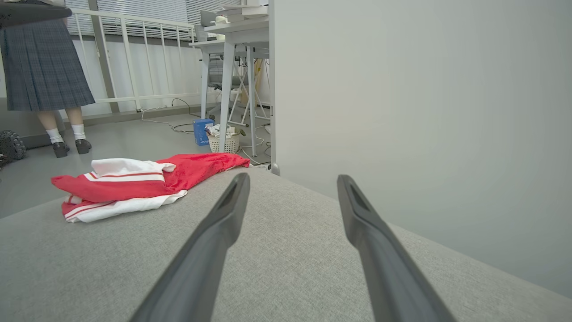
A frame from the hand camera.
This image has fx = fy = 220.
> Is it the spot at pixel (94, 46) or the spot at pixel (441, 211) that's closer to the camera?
the spot at pixel (441, 211)
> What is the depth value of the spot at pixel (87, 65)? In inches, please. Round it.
89 inches
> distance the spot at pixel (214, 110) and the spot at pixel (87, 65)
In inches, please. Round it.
54 inches
